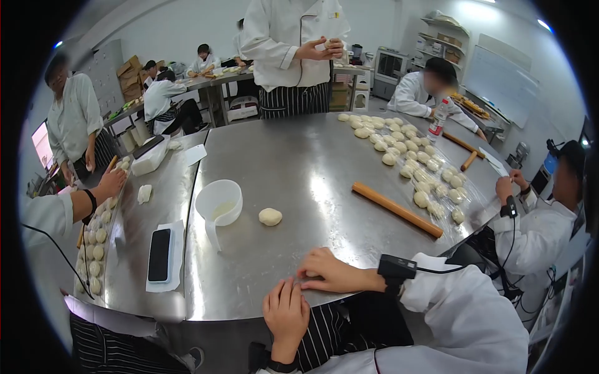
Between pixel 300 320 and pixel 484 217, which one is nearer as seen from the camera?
pixel 300 320

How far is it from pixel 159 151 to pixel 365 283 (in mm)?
802

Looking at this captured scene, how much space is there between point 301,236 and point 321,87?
0.744m

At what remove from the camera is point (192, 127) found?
5.851ft

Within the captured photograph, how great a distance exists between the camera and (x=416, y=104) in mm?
938

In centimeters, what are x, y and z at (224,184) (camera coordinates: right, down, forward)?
(-19.6, -1.2, 42.4)

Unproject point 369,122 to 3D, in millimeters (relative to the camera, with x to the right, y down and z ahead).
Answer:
(284, -308, 802)

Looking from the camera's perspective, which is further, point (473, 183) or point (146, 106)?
point (146, 106)

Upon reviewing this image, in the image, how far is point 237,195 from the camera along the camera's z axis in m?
0.421

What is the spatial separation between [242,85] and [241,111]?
671mm

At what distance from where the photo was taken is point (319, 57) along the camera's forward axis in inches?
22.81

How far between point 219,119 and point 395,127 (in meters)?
2.244

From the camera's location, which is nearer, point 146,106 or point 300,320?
point 300,320

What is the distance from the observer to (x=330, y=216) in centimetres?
47.2

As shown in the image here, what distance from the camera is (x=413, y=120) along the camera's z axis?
3.187ft

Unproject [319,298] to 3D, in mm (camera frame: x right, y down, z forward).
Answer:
(24, 217, 335)

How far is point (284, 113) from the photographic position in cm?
84.3

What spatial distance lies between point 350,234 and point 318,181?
0.612 ft

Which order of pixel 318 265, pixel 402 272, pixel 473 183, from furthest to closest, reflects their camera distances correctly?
pixel 473 183 > pixel 318 265 > pixel 402 272

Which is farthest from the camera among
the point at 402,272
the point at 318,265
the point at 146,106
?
the point at 146,106

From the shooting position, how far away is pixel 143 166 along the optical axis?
529mm

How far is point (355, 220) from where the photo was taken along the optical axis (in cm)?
46.5

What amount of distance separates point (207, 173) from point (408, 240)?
2.092ft
